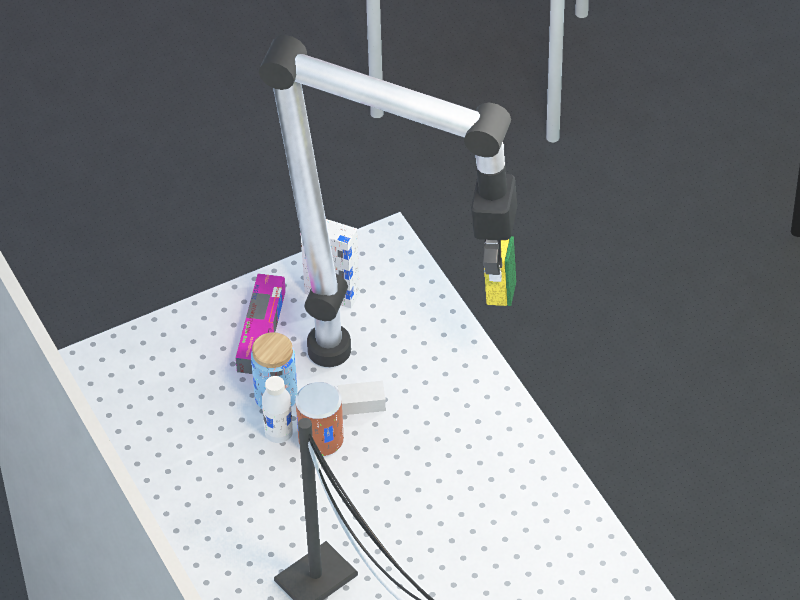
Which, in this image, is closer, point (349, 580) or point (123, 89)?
point (349, 580)

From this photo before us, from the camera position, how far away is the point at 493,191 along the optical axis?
13.934 ft

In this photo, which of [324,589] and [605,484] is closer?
[324,589]

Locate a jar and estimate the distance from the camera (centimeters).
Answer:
[273,362], 451.6 centimeters

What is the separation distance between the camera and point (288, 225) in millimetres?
5801

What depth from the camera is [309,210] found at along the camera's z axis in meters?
4.40

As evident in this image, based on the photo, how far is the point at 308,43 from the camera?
6140mm

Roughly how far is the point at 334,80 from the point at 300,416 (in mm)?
608

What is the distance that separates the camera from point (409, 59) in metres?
6.10

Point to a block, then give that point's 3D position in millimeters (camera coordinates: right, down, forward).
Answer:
(362,397), at (-61, 159, 4595)

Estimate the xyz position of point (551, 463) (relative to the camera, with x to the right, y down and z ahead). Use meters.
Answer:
(0.245, 0.264, 4.541)

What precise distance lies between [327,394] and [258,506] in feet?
0.69

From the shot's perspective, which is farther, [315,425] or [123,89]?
[123,89]

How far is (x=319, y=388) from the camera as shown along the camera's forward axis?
450.9 cm

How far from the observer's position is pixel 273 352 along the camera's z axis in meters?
4.53

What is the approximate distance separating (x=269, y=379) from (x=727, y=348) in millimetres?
1374

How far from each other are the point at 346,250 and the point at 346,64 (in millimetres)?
1516

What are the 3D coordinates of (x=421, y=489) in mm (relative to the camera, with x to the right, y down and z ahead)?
(34, 304, 4513)

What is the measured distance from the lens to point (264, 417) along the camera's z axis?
4544mm
